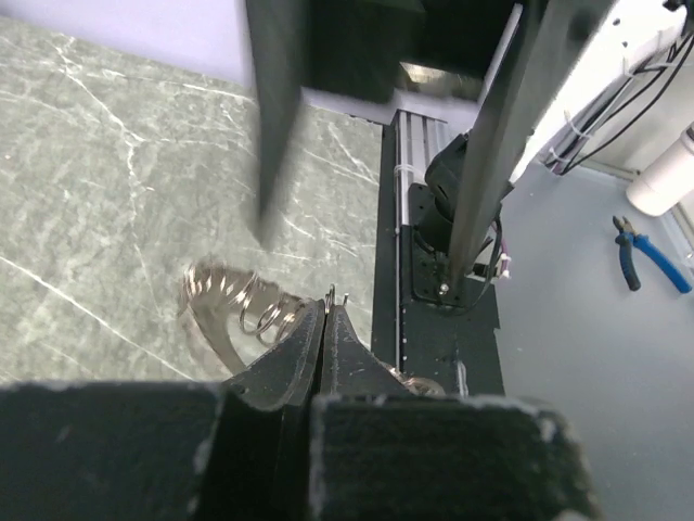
What is the distance between the spot at pixel (23, 468) and the spot at pixel (98, 345), measured point to point? In inches, please.
15.8 inches
Compared with the spot at pixel (229, 91), is the spot at pixel (298, 193) farther from the camera?
nope
Please determine how far apart the spot at pixel (138, 162) and the spot at pixel (229, 91) are. In inches, please.
8.1 inches
From where this photo was taken, how far away is the spot at pixel (23, 468)? In inches, please.
1.2 inches
Along the camera's viewing axis, how much farther is the spot at pixel (138, 162) than the spot at pixel (98, 345)? In inches, please.
5.5 inches
